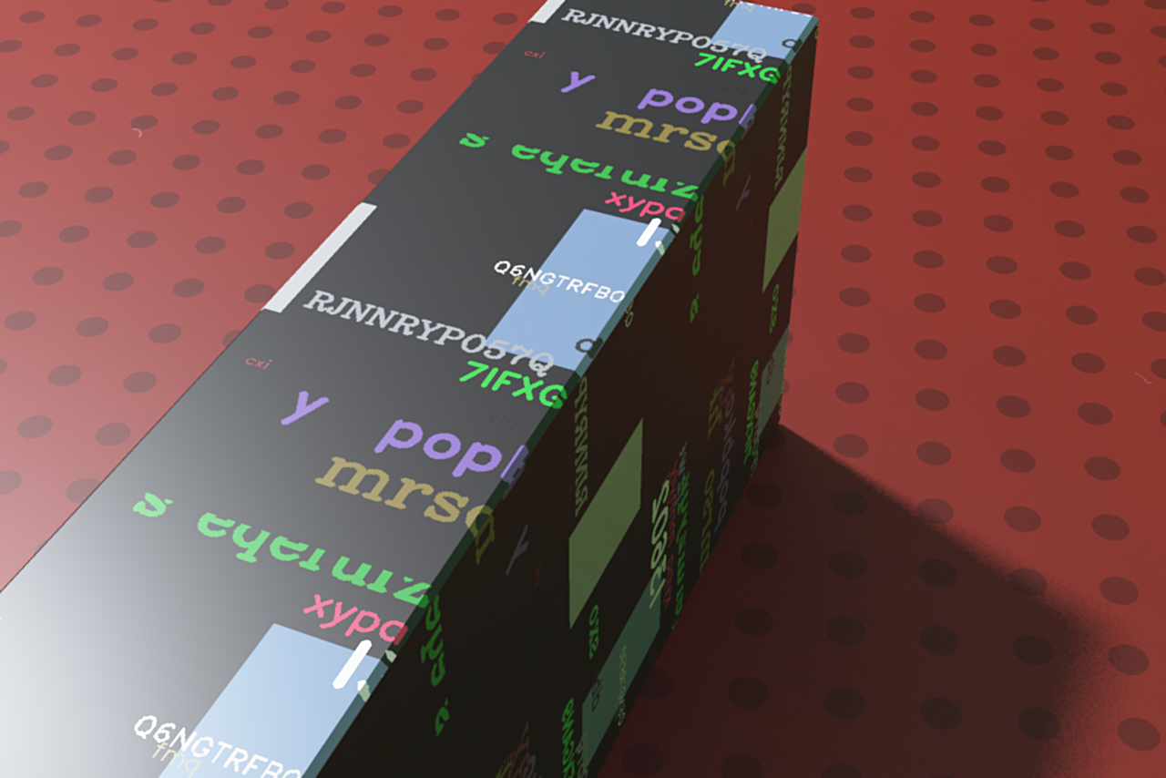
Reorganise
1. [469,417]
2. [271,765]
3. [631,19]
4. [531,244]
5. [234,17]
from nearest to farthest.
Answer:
1. [271,765]
2. [469,417]
3. [531,244]
4. [631,19]
5. [234,17]

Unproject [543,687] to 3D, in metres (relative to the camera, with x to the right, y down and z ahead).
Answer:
(-0.005, 0.037, 0.213)

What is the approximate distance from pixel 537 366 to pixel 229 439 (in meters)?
0.036

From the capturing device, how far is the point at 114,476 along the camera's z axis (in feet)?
0.594

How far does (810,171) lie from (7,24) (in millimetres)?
205

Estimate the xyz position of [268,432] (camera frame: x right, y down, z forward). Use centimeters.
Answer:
(-3.4, 0.5, 18.6)

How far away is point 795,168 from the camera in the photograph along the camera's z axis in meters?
0.270

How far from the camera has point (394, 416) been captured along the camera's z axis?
0.188 m

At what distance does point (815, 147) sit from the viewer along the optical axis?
382 mm

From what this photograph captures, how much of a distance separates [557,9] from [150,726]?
14.0 centimetres

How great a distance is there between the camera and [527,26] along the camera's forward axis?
25.5 cm

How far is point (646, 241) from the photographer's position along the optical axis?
0.700 feet

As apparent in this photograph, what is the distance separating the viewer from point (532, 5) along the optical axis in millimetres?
432

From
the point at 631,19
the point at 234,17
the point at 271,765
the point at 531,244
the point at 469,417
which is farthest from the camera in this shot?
the point at 234,17

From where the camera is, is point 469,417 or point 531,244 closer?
point 469,417

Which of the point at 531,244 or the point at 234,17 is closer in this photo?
the point at 531,244

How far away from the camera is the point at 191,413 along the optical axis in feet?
0.620

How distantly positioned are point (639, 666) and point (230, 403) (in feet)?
0.303

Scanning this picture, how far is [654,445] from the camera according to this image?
0.764ft

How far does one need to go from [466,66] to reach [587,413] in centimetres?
22.6

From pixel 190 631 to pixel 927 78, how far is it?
11.23 inches

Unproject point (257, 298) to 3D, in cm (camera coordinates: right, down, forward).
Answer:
(-6.5, -1.8, 34.0)

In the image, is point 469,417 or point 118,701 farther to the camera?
point 469,417
